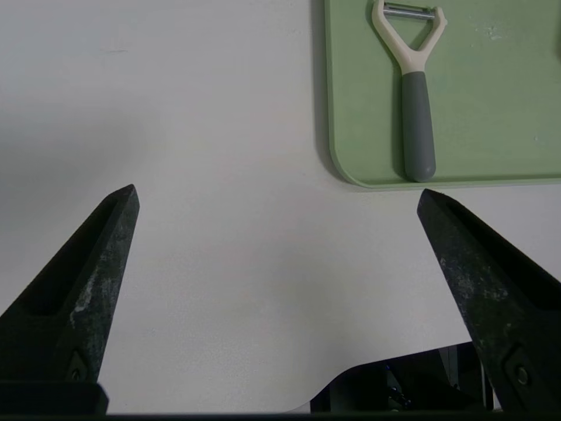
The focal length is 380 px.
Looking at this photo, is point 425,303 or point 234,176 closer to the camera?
point 234,176

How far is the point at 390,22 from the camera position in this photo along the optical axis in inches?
12.20

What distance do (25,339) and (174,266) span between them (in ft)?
0.606

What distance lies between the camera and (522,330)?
8.1cm

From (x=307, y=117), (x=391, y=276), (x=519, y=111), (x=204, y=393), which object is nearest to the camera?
(x=204, y=393)

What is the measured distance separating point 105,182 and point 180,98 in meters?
0.075

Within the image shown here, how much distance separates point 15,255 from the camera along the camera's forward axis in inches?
8.32

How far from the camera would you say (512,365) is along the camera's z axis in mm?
85

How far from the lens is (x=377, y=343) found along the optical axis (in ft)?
1.023

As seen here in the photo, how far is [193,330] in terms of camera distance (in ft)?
0.833

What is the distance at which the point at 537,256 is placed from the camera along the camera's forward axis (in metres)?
0.381

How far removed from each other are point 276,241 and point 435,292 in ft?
0.508

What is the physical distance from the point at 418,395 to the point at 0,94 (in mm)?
483

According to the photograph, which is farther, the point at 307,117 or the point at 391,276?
the point at 391,276

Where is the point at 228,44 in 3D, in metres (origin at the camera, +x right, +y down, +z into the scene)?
(-0.037, -0.115, 0.260)

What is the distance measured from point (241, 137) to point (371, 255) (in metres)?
0.140

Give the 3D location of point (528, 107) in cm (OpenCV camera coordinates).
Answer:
(23.0, -9.6, 37.0)

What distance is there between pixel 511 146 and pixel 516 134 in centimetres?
1.3

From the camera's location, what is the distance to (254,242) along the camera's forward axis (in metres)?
0.270

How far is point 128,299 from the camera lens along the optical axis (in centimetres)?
23.7

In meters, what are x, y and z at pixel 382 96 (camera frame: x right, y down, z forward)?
(0.080, -0.091, 0.307)

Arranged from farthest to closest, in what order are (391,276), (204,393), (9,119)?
(391,276) > (204,393) > (9,119)

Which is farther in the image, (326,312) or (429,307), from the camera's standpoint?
(429,307)
